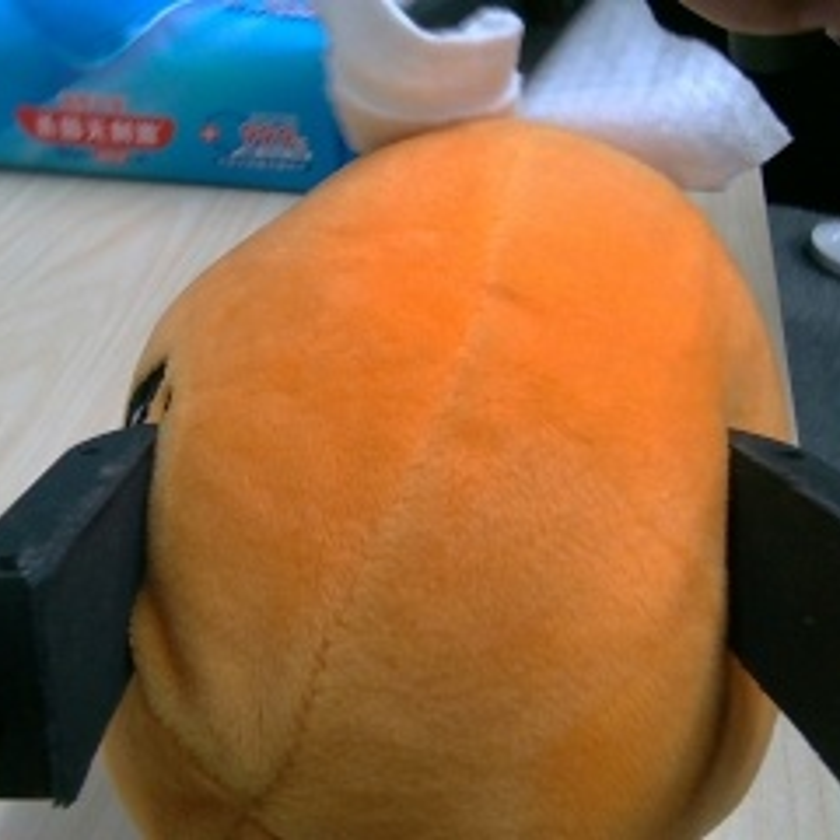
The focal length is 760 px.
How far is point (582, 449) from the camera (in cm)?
7.6
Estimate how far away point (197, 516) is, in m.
0.08
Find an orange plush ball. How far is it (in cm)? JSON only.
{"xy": [460, 488], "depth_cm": 7.3}
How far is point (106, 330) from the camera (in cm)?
24.9
